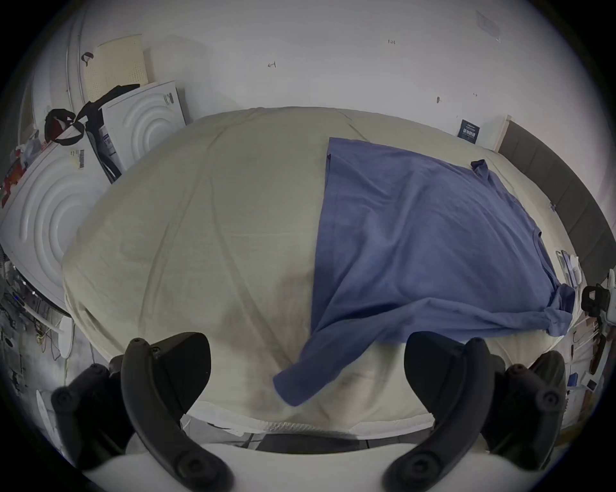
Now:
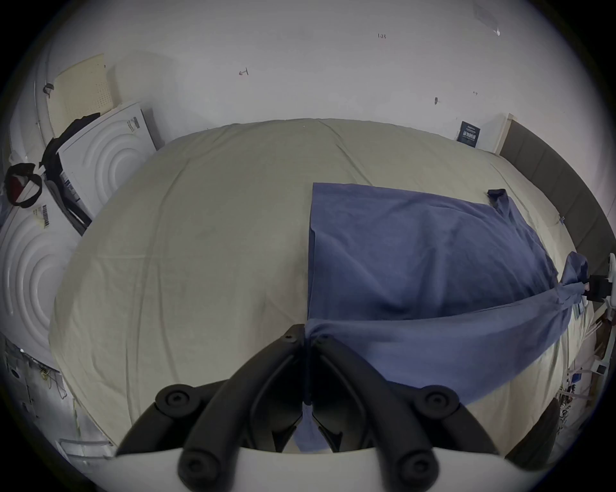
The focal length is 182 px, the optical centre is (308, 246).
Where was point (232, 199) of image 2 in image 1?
[272, 146]
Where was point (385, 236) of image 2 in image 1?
[376, 166]
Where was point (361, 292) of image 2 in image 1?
[359, 185]
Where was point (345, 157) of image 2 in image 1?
[353, 131]
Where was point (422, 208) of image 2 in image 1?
[404, 159]
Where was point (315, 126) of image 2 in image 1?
[331, 112]
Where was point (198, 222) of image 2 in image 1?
[247, 156]
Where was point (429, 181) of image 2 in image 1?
[415, 150]
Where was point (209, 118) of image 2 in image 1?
[238, 101]
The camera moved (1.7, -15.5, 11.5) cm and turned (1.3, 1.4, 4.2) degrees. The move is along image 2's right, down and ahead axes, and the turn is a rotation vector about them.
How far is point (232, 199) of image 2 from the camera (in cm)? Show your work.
Match in image 1: (272, 146)
Lens distortion: too large to triangulate
Estimated depth ≈ 31.0 cm
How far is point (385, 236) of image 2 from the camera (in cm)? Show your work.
Match in image 1: (376, 166)
Lens distortion: too large to triangulate
Estimated depth ≈ 23.0 cm
